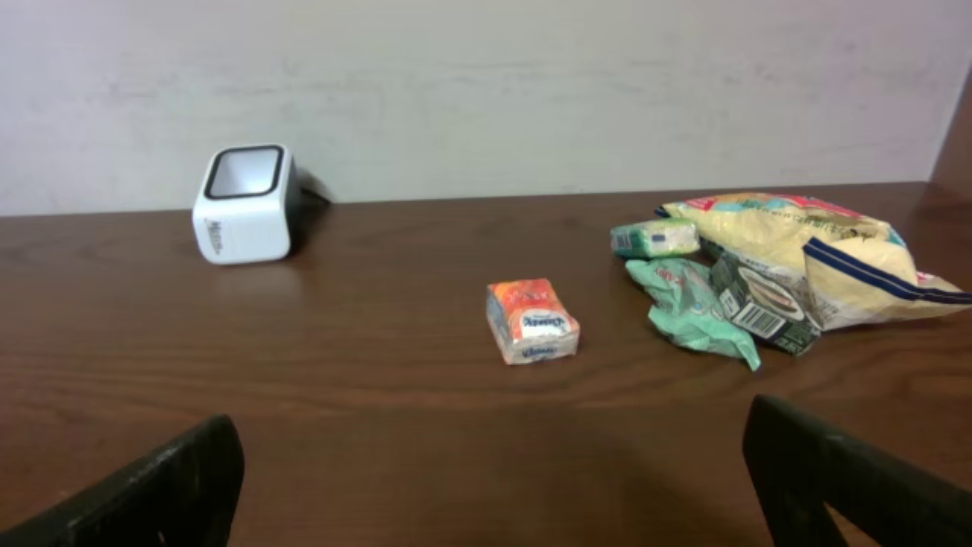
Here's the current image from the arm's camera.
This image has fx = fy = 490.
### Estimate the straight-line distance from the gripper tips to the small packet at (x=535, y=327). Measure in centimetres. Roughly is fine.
About 26cm.

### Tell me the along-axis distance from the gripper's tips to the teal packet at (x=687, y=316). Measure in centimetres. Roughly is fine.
About 25cm.

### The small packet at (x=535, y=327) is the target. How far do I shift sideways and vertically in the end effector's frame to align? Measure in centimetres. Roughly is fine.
4cm right, 11cm down.

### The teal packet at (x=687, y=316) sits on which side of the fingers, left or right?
Right.

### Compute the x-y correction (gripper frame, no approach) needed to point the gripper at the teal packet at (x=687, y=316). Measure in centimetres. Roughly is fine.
15cm right, 11cm down.

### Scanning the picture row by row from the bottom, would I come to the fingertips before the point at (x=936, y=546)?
No.

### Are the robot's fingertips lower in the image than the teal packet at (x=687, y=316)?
Yes.

